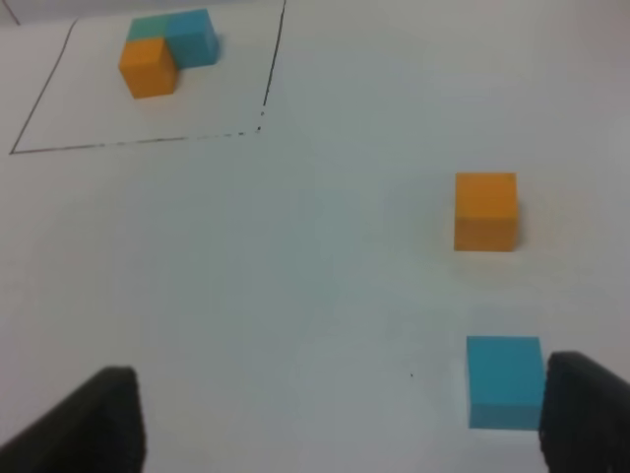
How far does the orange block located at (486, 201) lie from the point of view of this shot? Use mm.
380 mm.
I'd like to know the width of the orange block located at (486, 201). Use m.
0.037 m.
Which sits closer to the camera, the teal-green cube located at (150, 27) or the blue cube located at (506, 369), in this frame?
The blue cube.
